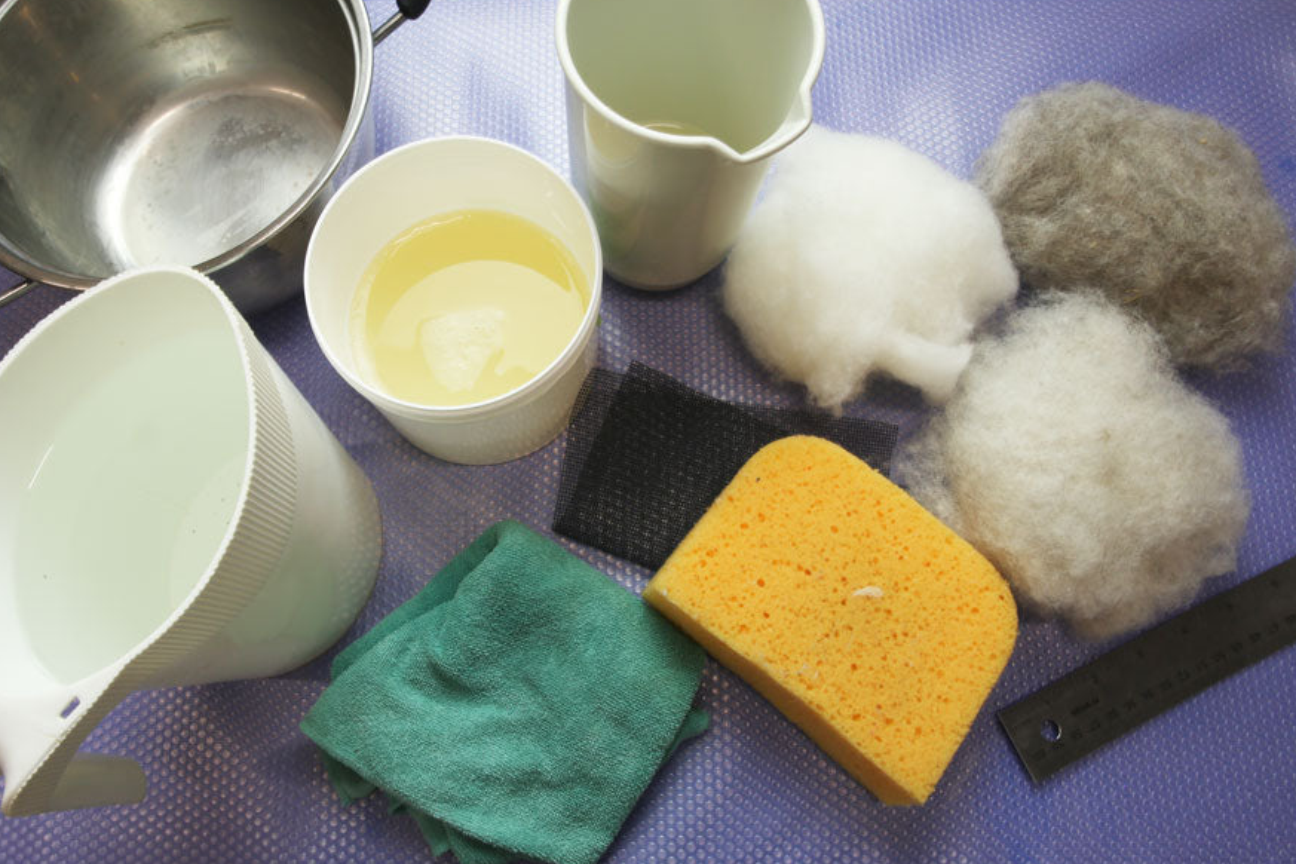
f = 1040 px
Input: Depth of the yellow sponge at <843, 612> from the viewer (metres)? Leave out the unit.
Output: 0.430
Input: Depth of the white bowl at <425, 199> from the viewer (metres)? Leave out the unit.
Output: 0.474
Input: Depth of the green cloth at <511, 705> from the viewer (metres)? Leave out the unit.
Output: 0.455
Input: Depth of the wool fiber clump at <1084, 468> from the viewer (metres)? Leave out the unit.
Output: 0.454
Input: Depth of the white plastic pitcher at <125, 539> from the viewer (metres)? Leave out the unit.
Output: 0.403
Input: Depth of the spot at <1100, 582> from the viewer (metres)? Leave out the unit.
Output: 0.450
